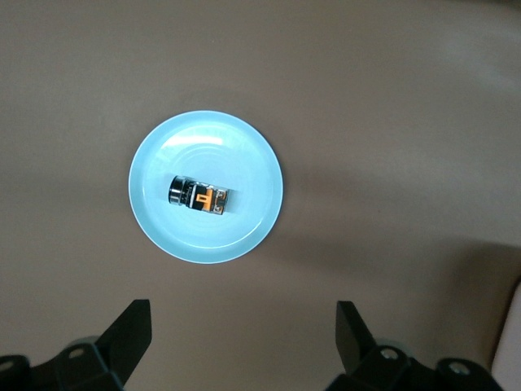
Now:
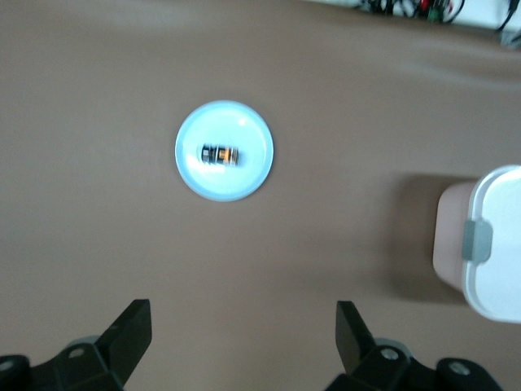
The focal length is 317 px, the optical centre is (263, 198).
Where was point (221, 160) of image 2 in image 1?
[200, 204]
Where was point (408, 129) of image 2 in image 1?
[490, 178]
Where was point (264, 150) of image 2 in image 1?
[269, 190]
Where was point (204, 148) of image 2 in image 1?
[174, 184]
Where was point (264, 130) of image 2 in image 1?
[271, 162]
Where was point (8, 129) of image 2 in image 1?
out of view
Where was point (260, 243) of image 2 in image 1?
[249, 322]
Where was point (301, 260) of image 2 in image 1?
[306, 349]
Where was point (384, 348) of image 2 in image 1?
on the gripper
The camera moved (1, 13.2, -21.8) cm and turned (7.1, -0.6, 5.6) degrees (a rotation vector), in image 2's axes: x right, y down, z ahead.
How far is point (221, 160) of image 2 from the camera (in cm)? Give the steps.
In image 1: (200, 204)
Lens distortion: small
Without the rotation = (200, 204) rotated by (-7.1, 0.6, -5.6) degrees = (206, 250)
Disparity in y = 250 - 160 = 90 px
Pixels from centre = 250 - 198 = 52 px
Depth = (focal length · move down - pixels from centre · move ahead) / disparity = (317 · 13.2 - 52 · (-21.8)) / 90 = (4184.4 - (-1133.6)) / 90 = 5318 / 90 = 59.1 cm
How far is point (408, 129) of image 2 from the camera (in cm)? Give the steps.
In image 1: (490, 178)
Lens distortion: small
Without the rotation = (490, 178) rotated by (-7.1, 0.6, -5.6) degrees = (493, 195)
Disparity in x = 493 - 408 = 85 px
Pixels from centre = 493 - 263 = 230 px
Depth = (focal length · move right - pixels from centre · move ahead) / disparity = (317 · 1 - 230 · (-21.8)) / 85 = (317 - (-5014)) / 85 = 5331 / 85 = 62.7 cm
